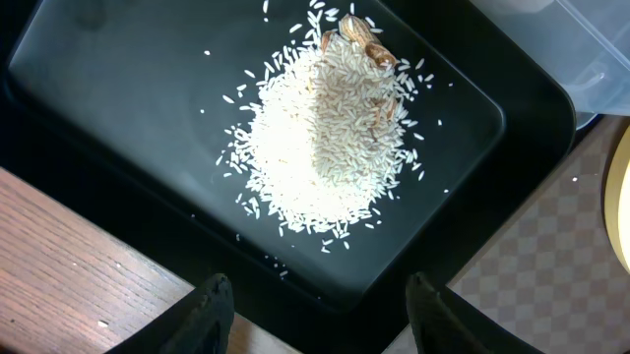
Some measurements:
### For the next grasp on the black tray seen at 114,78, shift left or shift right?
left

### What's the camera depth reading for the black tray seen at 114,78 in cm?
~18 cm

